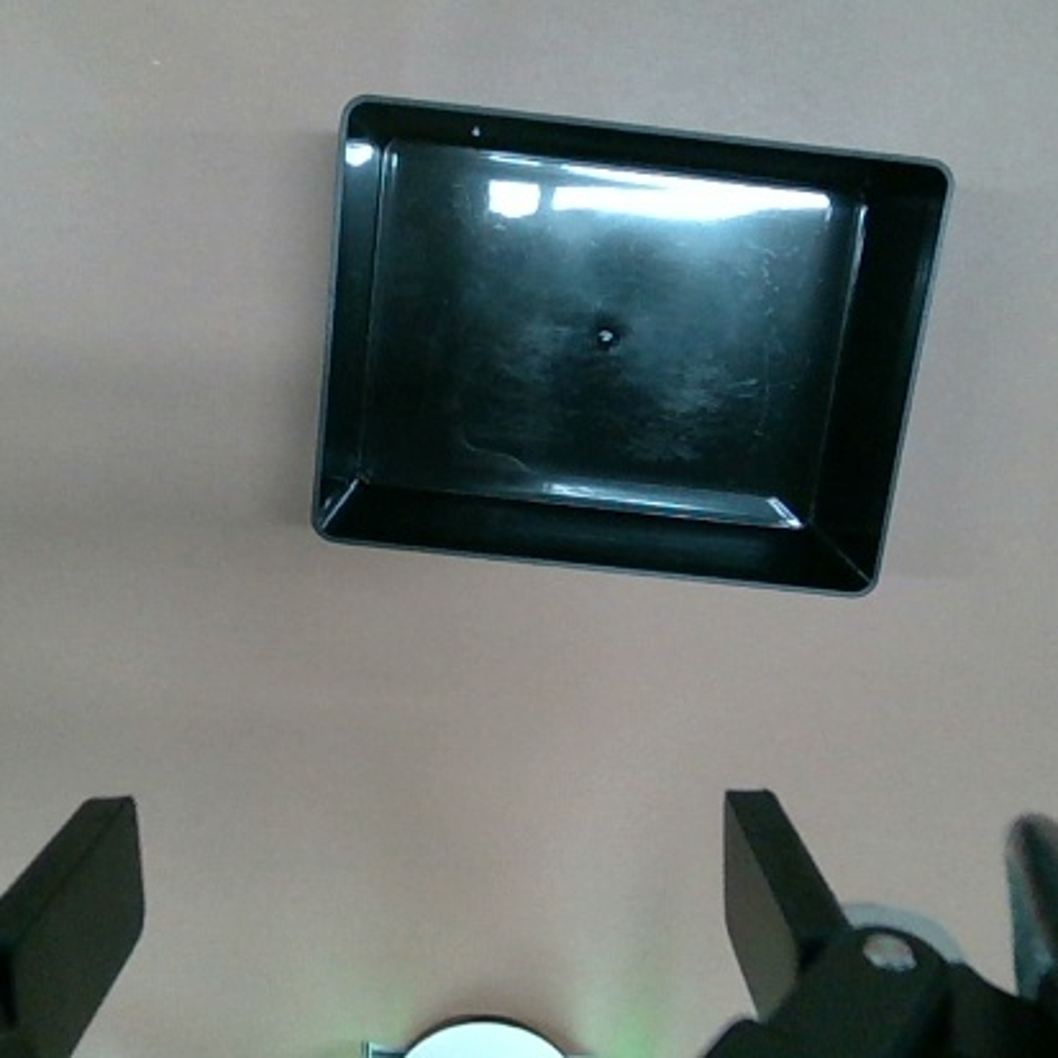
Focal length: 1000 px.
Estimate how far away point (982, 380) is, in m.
0.63
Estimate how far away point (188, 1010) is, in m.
0.74
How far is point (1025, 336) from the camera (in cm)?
62.6
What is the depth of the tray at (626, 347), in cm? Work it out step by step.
True size ~ 33.6 cm
Edge pixels: (331, 316), (911, 380)
Size in pixels = sqrt((911 - 331)**2 + (380 - 316)**2) = 584 px
Distance from the camera = focal length * true size / size in pixels = 1000 * 33.6 / 584 = 57.5 cm
